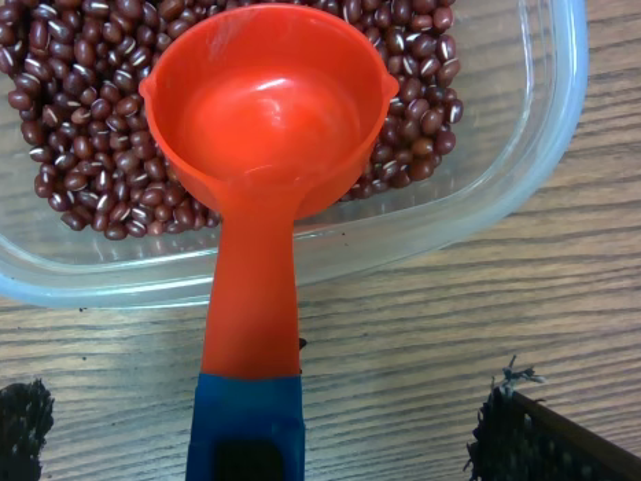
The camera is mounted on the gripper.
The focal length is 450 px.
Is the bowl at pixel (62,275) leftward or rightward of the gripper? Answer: left
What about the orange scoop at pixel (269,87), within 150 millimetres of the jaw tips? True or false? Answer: true
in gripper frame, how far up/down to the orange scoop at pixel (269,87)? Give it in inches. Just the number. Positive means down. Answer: -2.3
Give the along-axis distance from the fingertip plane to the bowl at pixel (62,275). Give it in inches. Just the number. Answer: 0.7
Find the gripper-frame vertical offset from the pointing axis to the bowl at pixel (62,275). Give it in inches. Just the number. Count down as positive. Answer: -0.9
